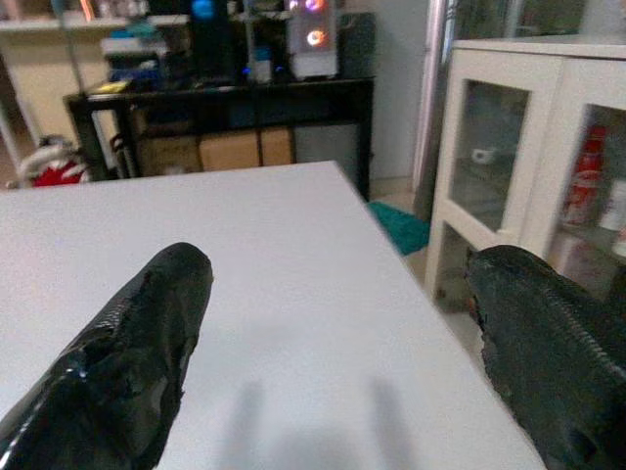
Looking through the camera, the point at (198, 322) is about 92 mm away.
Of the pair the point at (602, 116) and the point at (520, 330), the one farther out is the point at (602, 116).
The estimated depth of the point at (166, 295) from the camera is 76 mm.
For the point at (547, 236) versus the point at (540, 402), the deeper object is the point at (547, 236).
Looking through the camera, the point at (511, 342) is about 81 mm away.
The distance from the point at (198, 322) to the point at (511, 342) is 68 mm.
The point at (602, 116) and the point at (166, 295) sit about 722 mm from each other.
